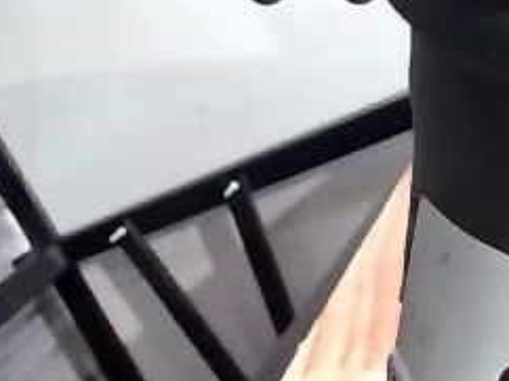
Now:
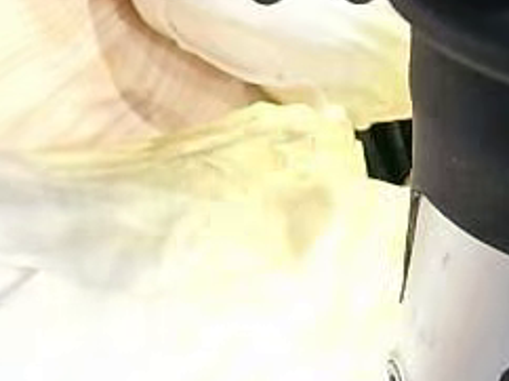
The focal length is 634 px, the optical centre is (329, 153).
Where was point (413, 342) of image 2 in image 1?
on the gripper
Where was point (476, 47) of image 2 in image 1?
on the gripper
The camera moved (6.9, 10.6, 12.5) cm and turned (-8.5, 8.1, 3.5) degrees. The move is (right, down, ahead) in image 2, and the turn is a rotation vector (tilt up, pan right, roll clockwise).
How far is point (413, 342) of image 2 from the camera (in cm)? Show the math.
Same point in image 1: it moves with the camera, so can't triangulate
Depth by eye ~ 9.4 cm
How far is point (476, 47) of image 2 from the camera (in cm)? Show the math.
Same point in image 1: it moves with the camera, so can't triangulate
Depth by eye ~ 6.2 cm
